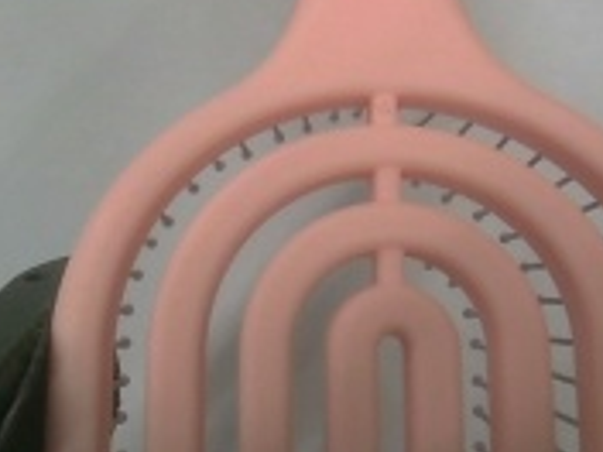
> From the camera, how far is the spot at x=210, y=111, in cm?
7.7 centimeters
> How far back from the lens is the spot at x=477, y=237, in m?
0.074 meters
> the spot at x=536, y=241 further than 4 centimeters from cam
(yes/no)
yes
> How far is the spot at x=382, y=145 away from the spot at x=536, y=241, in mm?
18 millimeters
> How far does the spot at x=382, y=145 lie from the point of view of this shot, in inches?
3.0 inches
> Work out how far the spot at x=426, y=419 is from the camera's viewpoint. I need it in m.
0.070 meters
